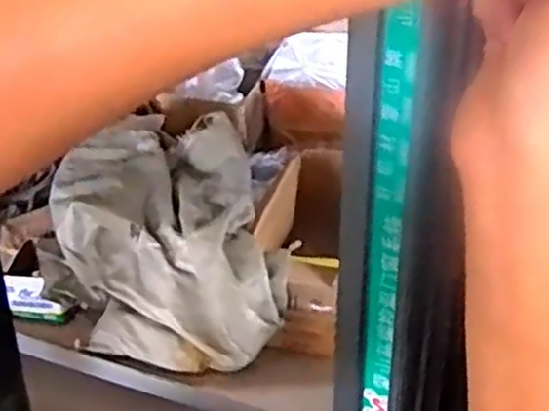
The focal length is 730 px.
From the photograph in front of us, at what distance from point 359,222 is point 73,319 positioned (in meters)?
0.823

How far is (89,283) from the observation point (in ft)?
3.893

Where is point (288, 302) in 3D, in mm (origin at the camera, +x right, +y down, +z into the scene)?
(20, 146, 1096)

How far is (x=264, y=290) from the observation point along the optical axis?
1.046 m

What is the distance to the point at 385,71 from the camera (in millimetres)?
451

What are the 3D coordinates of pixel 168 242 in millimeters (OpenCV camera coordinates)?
(-161, 55, 1098)

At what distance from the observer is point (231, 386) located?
1.112 metres

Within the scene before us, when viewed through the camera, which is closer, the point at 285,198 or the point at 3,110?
the point at 3,110

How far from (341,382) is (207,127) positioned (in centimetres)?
81.1

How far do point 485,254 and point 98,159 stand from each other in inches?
43.12

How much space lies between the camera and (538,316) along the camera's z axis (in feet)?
0.775

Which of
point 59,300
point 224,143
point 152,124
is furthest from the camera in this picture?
point 152,124

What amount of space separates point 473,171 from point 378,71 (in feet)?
0.711

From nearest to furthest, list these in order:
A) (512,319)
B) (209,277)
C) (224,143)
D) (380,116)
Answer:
(512,319)
(380,116)
(209,277)
(224,143)

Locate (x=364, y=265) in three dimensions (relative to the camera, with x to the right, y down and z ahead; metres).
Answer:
(0.064, 0.043, 0.525)

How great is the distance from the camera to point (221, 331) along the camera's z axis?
1.054 meters

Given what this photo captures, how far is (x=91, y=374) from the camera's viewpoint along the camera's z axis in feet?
3.748

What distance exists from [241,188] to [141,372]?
0.331m

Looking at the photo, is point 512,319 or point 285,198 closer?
point 512,319

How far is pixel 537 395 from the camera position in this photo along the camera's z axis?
239mm

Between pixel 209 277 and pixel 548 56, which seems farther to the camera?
pixel 209 277

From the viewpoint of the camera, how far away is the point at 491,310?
0.814ft

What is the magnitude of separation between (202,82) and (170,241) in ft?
2.111
